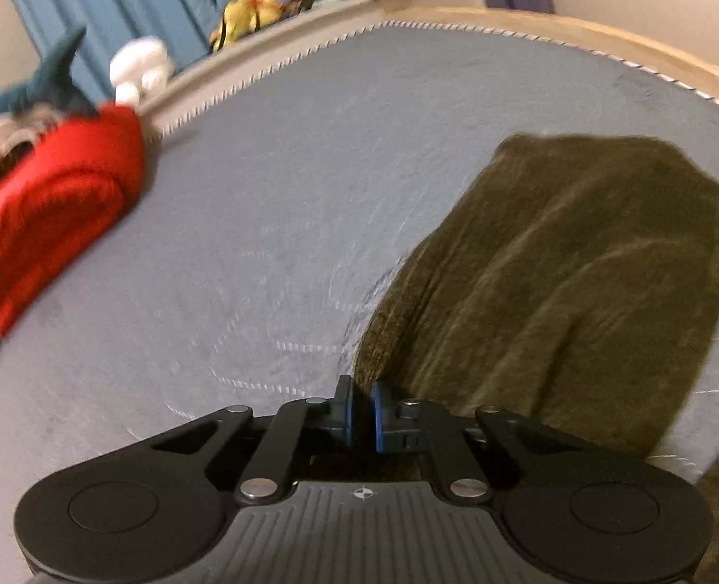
The pants located at (559, 277) is at a depth of 0.145 m.
The estimated depth of the spot at (574, 73) from the camera is 0.346 m.
Relative to the camera, the spot at (177, 203) sits at a depth of 0.480 m.
As the crow flies, the pants located at (559, 277) to the spot at (574, 73) is 0.402 m.
Weighing the spot at (516, 461) against the spot at (428, 345) for camera distance, the nearer is the spot at (516, 461).
Along the camera's viewing axis, the spot at (187, 381) is 0.240 m out.
The spot at (312, 282) lies at roughly 0.258 m from the camera.
